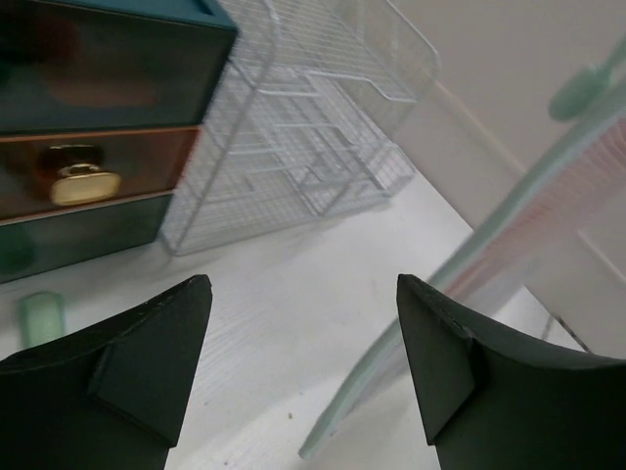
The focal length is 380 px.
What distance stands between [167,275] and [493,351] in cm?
34.8

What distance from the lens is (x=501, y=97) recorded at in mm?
674

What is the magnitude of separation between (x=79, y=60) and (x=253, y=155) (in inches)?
14.17

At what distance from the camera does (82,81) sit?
0.652ft

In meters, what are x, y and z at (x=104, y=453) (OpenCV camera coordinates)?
(-0.044, 0.044, 0.078)

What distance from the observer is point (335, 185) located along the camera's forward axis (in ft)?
1.99

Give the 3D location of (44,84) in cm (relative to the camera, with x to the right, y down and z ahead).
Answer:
(-13.5, -7.7, 18.8)

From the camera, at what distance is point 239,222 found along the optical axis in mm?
458

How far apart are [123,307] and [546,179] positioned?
329 millimetres

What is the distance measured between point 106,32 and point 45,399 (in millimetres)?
188

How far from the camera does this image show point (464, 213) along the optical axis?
77.6 cm

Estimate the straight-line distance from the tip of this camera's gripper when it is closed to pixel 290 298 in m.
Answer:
0.29

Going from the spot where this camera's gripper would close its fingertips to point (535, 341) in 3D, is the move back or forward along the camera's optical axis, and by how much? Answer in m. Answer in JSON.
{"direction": "back", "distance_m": 0.068}

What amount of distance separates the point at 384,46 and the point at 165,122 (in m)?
0.65

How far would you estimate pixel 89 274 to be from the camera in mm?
332

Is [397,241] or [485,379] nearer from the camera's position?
[485,379]

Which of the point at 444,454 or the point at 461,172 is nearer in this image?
the point at 444,454

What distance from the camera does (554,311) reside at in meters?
0.72

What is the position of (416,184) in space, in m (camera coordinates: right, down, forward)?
(0.199, -0.111, 0.761)

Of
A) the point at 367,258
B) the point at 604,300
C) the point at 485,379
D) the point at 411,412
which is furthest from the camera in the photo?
the point at 604,300

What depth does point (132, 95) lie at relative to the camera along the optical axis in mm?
224

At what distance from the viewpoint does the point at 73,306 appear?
0.31m

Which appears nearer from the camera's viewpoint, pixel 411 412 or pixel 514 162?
pixel 411 412

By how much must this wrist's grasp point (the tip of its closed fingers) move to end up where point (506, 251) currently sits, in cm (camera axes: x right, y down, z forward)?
(12.8, -0.9, 9.5)

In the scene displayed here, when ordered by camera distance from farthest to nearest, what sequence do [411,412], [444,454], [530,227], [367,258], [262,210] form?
[367,258]
[262,210]
[411,412]
[530,227]
[444,454]

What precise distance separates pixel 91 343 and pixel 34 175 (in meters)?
0.20

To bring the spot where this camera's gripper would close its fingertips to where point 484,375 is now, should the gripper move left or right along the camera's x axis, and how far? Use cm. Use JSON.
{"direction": "right", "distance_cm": 3.7}
